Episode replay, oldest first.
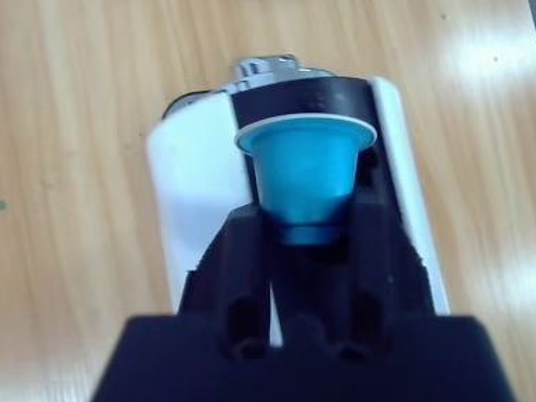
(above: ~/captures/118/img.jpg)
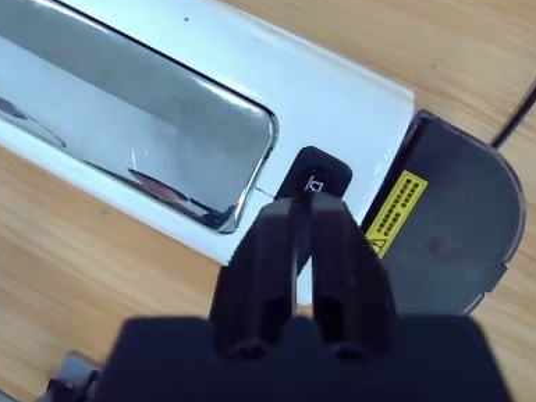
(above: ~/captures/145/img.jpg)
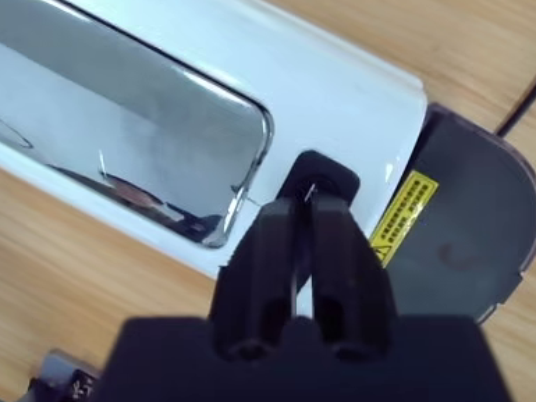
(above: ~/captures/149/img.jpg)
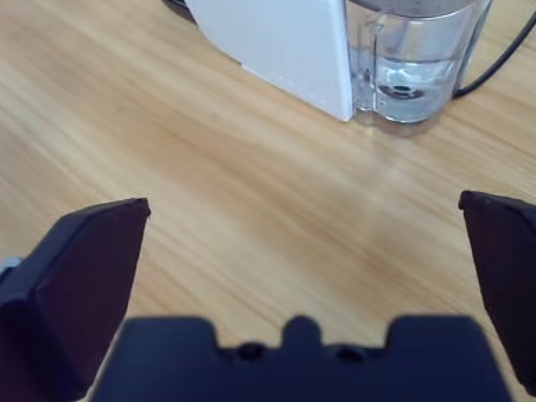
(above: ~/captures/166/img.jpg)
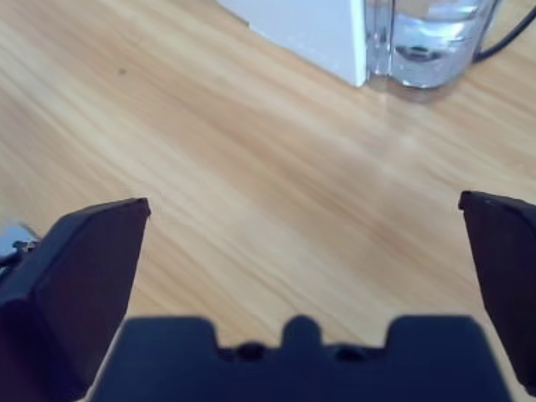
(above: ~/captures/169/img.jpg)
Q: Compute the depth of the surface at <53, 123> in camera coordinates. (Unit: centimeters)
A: About 42.4 cm.
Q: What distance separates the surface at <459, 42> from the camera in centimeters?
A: About 27.1 cm.
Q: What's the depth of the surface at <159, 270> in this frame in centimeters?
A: About 35.4 cm.
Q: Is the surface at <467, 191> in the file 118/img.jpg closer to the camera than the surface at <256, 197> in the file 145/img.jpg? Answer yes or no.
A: No.
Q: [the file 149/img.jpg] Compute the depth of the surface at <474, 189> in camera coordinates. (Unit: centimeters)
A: About 16.0 cm.
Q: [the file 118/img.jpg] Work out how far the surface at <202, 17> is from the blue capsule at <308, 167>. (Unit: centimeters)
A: About 31.2 cm.
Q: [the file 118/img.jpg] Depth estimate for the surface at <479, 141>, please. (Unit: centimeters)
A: About 40.0 cm.
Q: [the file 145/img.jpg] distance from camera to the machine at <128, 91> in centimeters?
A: About 15.4 cm.
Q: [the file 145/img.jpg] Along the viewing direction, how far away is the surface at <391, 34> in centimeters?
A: About 32.6 cm.
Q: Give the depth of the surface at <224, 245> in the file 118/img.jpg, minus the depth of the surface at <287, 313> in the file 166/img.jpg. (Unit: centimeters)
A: -24.4 cm.
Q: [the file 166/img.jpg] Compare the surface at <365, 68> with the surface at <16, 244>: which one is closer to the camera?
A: The surface at <365, 68>.
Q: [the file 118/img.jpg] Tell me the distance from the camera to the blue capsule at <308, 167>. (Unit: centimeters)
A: About 9.0 cm.
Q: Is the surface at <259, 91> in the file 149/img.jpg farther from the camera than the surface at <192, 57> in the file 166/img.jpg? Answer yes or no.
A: No.
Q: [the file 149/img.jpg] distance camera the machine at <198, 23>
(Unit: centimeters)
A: About 12.9 cm.
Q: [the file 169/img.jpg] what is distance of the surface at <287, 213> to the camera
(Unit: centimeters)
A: About 33.9 cm.
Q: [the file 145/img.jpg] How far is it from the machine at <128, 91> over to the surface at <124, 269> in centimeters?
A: About 31.3 cm.
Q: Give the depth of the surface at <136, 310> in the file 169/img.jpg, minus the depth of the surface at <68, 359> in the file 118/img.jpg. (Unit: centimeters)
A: 4.9 cm.
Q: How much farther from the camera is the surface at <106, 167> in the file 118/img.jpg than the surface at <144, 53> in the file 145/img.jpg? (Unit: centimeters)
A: 17.4 cm.
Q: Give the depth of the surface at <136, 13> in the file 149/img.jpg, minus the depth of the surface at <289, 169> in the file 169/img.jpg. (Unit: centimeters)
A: -22.1 cm.
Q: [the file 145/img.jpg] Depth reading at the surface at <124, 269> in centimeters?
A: About 43.2 cm.
